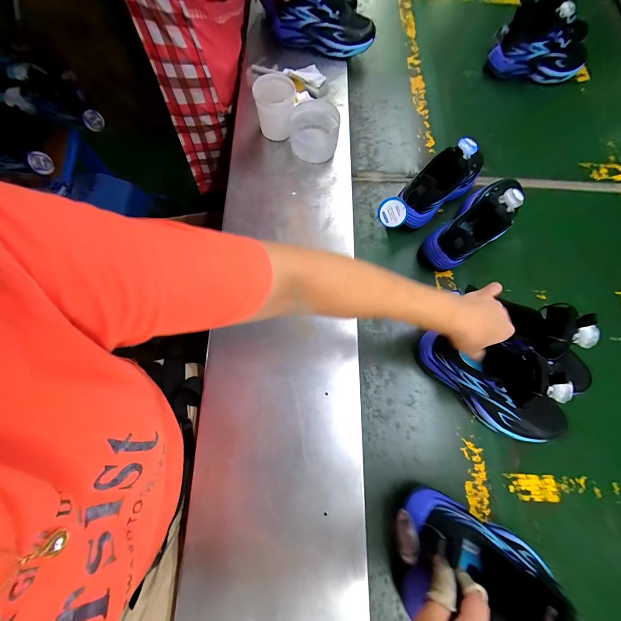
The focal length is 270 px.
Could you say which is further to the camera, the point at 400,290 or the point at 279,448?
the point at 279,448

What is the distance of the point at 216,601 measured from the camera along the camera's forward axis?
1.133 ft

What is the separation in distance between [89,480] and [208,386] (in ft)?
0.756

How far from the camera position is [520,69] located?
2.118 ft

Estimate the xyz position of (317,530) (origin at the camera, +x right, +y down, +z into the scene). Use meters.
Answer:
(0.009, 0.297, 0.369)

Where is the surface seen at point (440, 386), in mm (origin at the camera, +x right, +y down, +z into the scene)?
(213, 125, 449)

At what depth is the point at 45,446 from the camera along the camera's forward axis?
0.500 feet

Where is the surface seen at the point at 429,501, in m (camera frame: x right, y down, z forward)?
(0.153, 0.246, 0.352)

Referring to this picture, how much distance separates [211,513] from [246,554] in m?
0.071

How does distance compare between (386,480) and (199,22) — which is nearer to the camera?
(386,480)

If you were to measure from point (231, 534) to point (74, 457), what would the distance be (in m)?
0.299

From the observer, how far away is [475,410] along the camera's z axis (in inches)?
16.81

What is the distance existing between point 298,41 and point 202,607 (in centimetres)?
107.3

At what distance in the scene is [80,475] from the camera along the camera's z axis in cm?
17.6

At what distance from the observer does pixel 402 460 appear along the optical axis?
41.3cm

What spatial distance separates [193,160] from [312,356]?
613 millimetres

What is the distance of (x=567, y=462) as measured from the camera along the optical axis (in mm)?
419

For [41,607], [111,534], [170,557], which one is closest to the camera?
[41,607]

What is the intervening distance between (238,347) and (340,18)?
0.745 metres

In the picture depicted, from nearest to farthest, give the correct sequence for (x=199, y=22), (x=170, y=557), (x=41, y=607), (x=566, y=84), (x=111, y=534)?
1. (x=41, y=607)
2. (x=111, y=534)
3. (x=170, y=557)
4. (x=199, y=22)
5. (x=566, y=84)

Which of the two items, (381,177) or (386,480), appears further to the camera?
(381,177)

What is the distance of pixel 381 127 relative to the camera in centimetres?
61.7

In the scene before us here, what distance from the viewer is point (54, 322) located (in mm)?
125
